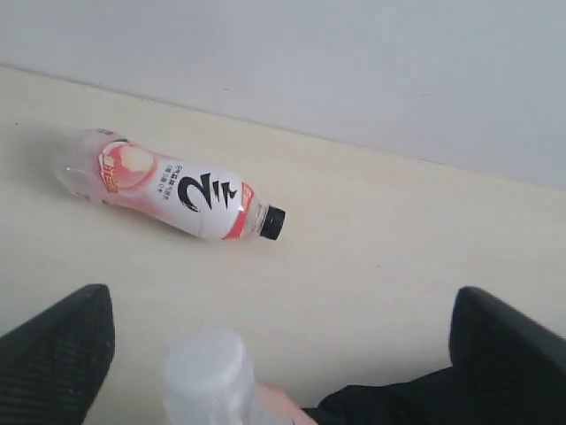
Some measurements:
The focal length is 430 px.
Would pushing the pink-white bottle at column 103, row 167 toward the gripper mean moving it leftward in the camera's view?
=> no
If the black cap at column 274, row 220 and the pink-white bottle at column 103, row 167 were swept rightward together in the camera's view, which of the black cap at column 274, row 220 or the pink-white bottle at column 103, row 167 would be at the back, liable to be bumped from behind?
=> the pink-white bottle
